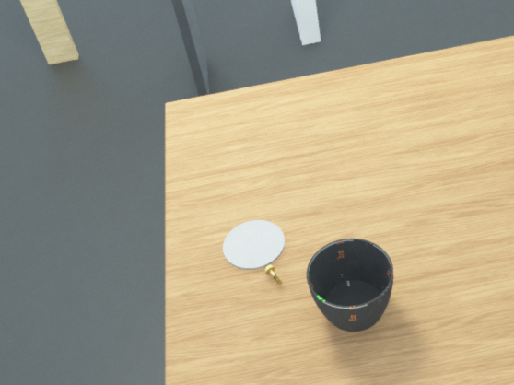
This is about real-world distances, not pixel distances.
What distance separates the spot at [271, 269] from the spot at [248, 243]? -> 67 millimeters.
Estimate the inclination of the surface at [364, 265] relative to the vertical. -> 14°.
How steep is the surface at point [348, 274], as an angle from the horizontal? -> 72°.
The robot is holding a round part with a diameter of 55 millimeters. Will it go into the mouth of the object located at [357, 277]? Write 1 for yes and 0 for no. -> 1
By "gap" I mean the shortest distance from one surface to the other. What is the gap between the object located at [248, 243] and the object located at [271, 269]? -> 12 millimeters.
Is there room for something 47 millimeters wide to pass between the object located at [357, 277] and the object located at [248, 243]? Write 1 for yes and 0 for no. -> 1
